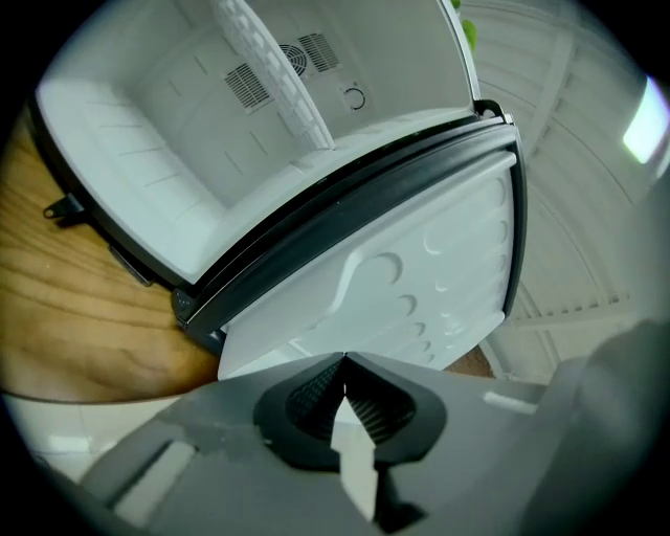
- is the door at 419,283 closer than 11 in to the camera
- yep
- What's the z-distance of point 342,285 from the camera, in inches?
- Estimated at 3.7 in.
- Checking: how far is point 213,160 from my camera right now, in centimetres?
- It's roughly 21.3 cm from the lens.
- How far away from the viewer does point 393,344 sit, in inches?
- 8.0 in from the camera.
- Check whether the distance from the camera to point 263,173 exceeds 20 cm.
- yep
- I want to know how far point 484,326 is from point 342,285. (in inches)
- It's about 13.6 in.
